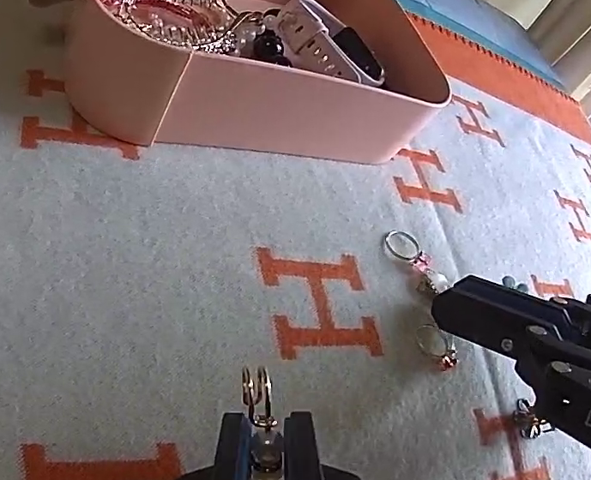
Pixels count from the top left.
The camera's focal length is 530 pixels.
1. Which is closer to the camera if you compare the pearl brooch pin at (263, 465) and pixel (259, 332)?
the pearl brooch pin at (263, 465)
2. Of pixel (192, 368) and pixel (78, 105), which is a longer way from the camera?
pixel (78, 105)
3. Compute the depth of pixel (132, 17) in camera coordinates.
9.3 in
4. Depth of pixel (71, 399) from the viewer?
5.4 in
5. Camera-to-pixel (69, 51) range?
7.3 in
